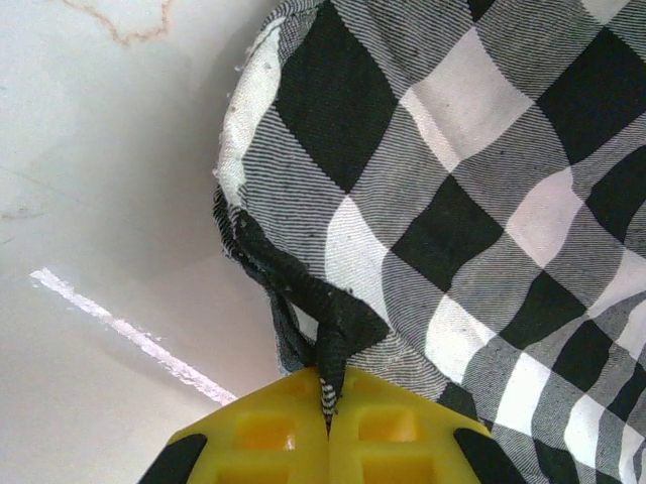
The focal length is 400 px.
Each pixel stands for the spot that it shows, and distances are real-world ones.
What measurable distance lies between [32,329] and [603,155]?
0.23 meters

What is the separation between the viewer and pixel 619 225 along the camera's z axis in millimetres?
199

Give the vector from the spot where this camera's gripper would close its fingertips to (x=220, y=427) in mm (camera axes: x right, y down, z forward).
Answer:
(-19, -4, -28)

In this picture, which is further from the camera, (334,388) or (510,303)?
(510,303)

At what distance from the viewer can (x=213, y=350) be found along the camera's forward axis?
0.454 feet

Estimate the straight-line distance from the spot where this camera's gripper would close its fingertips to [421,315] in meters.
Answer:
0.08

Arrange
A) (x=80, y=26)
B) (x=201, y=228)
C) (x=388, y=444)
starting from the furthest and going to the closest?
(x=201, y=228) > (x=80, y=26) > (x=388, y=444)

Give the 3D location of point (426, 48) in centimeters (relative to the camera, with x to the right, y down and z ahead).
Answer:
(3.4, -6.4, 13.0)

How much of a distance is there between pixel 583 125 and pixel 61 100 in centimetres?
18.7

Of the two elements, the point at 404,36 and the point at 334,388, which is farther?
the point at 404,36

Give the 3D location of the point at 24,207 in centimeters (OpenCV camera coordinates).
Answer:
(-7.8, -0.9, 10.2)

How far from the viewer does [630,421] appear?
0.29 metres

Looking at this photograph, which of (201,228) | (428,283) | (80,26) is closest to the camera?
(80,26)

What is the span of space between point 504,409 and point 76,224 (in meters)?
0.22

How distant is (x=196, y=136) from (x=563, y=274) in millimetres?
186

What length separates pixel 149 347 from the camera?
12.9 centimetres

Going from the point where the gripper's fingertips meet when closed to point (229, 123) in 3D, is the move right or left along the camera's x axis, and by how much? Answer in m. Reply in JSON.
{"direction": "left", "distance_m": 0.025}

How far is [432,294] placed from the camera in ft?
0.55

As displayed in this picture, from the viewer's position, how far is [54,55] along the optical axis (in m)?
0.10

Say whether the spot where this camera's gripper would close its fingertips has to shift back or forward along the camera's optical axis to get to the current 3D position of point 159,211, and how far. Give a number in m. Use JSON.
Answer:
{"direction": "forward", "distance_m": 0.023}

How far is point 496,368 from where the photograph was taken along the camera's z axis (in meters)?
0.20

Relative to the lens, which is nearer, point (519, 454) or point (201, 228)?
point (201, 228)

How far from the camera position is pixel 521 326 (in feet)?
0.66

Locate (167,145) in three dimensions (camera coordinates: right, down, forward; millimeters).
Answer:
(-44, -27, 111)

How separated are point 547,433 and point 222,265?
0.23 meters

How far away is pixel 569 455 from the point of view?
254 millimetres

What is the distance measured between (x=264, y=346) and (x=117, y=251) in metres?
0.06
